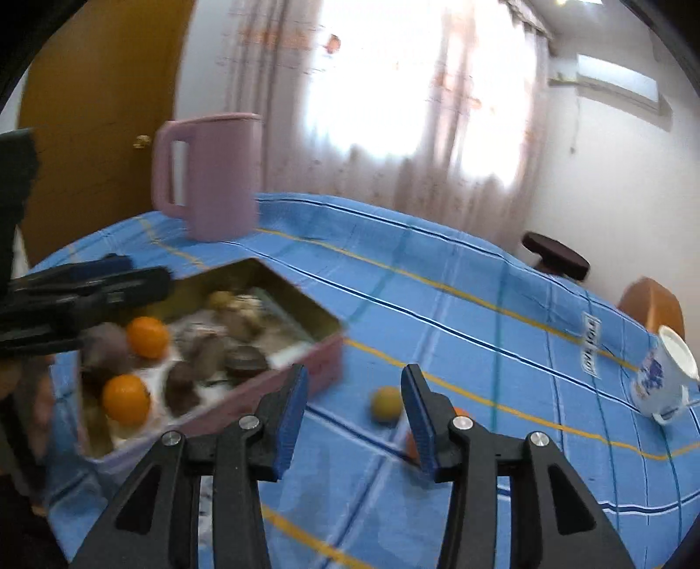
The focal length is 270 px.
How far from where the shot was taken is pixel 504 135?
144.4 centimetres

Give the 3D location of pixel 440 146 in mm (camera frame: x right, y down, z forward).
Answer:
(463, -817, 1199)

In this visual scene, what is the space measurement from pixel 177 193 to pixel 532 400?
4.053 ft

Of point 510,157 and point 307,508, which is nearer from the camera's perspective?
point 307,508

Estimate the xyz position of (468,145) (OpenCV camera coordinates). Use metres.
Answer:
(0.697, -0.943, 1.315)

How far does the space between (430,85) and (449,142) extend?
13.90 inches

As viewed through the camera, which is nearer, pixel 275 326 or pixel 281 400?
pixel 281 400

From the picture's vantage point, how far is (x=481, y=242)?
0.36 metres

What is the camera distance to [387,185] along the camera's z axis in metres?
1.24

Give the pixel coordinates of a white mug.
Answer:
(665, 381)

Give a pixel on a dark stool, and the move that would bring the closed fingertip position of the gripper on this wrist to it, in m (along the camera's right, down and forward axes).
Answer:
(556, 258), offset (1.422, -0.334, 1.340)

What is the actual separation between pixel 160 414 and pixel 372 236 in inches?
13.94

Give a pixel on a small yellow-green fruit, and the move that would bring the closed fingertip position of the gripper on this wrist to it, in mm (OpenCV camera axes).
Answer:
(386, 404), offset (22, 33, 44)

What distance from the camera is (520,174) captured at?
1668 mm

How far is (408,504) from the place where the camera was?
0.13 m

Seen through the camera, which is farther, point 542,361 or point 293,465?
point 542,361

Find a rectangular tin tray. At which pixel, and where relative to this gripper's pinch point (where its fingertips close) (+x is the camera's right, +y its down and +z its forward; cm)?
[302, 307], offset (-4.5, -3.2, 10.1)

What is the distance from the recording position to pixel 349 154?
1.09 metres

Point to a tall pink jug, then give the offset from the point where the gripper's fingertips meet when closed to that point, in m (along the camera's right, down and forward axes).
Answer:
[210,175], offset (-0.223, -0.233, 0.215)

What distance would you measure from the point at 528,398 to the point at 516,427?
0.141 ft

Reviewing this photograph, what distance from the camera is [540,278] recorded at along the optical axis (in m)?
0.31

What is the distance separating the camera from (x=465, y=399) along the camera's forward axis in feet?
0.66
